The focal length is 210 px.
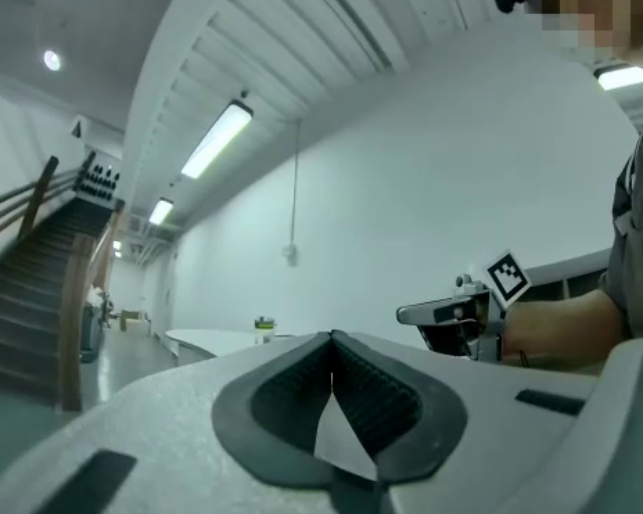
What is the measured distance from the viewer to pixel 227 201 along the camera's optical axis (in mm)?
2345

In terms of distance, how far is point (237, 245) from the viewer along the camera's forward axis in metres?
1.936

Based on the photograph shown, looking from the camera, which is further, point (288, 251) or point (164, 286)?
point (164, 286)

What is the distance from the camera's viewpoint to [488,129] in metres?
0.695

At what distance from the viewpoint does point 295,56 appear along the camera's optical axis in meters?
1.082

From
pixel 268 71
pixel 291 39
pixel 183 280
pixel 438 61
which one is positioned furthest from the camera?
pixel 183 280

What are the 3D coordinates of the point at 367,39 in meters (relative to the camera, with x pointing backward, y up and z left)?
(-0.941, 1.438, -0.315)

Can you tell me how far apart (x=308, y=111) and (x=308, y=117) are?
0.176ft

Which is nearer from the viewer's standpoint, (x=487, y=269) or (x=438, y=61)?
(x=487, y=269)

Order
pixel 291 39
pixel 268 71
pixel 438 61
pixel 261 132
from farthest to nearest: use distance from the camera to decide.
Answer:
pixel 261 132 → pixel 268 71 → pixel 291 39 → pixel 438 61

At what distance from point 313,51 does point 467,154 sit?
125.3cm

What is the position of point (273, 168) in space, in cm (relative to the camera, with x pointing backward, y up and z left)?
(-177.9, 80.6, 44.2)

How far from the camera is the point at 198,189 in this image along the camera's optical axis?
2.810 metres

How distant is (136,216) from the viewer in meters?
3.369

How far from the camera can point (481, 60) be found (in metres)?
0.685

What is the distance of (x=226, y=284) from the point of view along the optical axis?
1944 millimetres

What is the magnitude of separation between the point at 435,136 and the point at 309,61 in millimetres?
1088

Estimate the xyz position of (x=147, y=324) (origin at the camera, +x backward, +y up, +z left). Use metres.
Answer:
(-4.694, -1.975, 4.663)

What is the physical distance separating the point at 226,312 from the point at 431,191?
6.225ft

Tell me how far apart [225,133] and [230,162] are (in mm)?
951

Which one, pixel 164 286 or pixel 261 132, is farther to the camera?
pixel 164 286

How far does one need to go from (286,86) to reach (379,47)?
77.0cm

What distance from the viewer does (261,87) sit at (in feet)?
4.361
